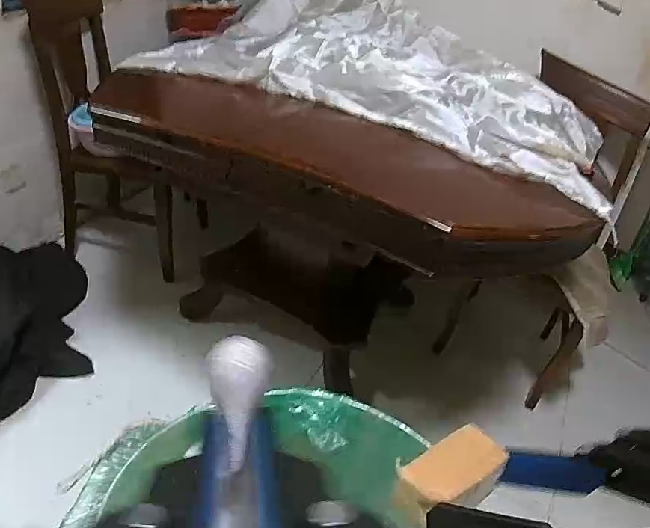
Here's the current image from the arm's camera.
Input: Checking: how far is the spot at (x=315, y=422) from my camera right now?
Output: ~30.0cm
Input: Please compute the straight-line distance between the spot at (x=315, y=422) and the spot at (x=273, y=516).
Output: ~23.4cm
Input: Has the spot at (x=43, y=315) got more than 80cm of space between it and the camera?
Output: yes
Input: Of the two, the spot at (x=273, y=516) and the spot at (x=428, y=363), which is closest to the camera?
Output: the spot at (x=273, y=516)
